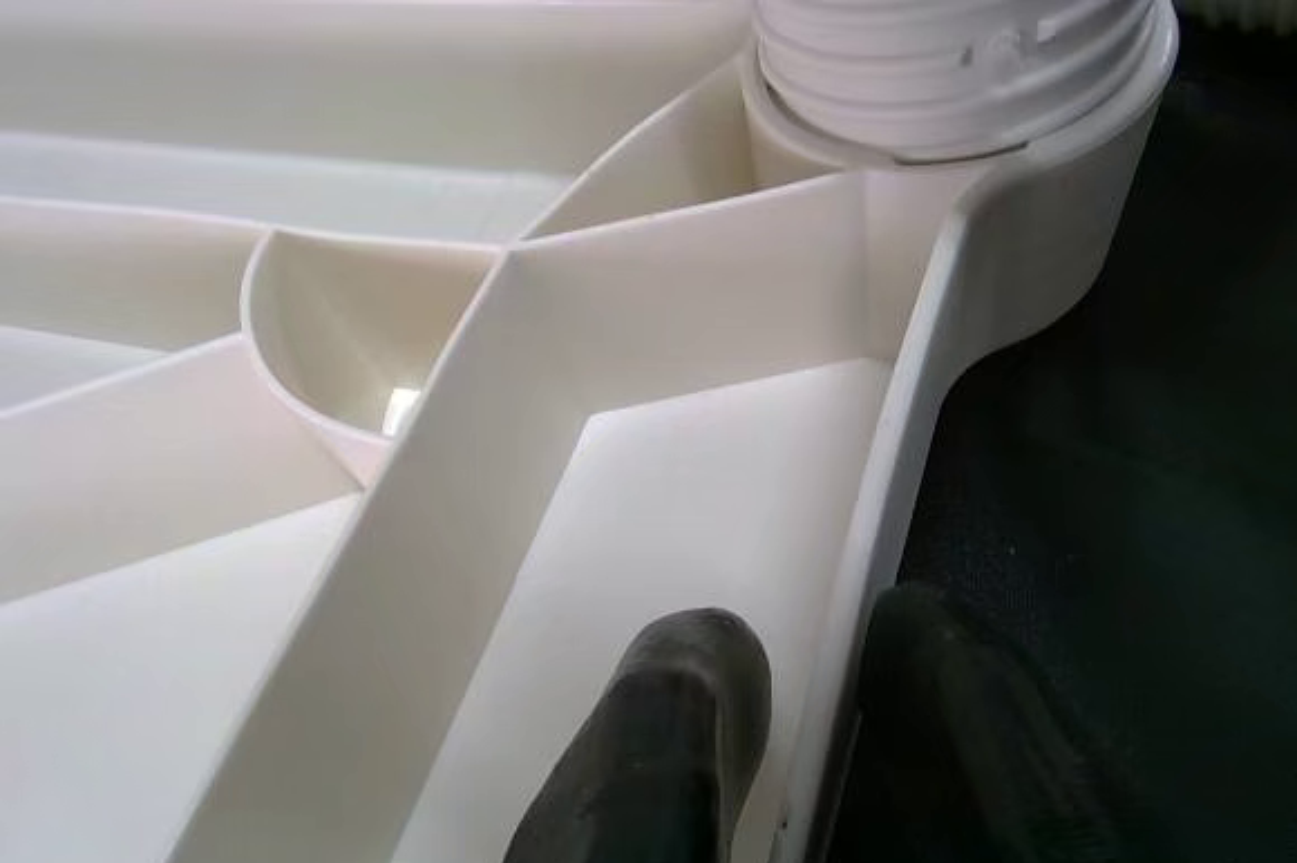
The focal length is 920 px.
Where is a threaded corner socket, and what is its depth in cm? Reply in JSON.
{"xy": [964, 65], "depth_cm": 10.9}
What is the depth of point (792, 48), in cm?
11.7
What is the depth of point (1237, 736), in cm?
11.0
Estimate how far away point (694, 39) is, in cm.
16.2
